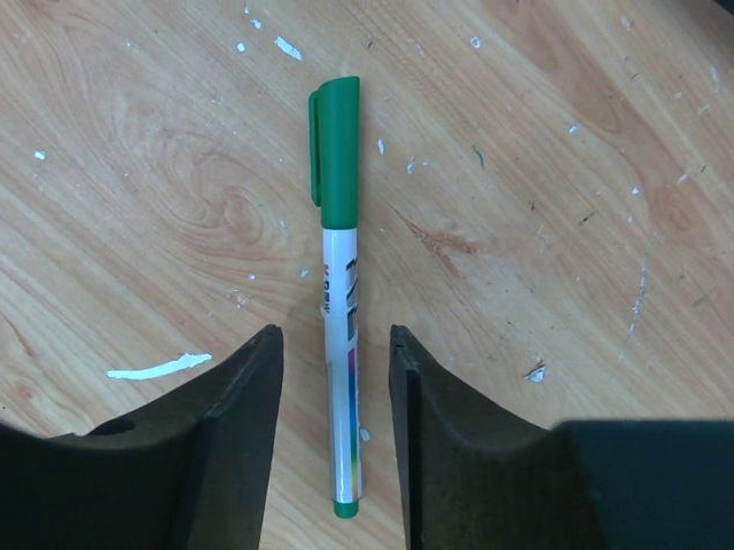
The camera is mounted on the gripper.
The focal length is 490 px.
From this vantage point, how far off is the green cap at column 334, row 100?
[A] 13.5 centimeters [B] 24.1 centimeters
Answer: A
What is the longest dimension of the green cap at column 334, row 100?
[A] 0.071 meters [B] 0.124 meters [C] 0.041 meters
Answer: C
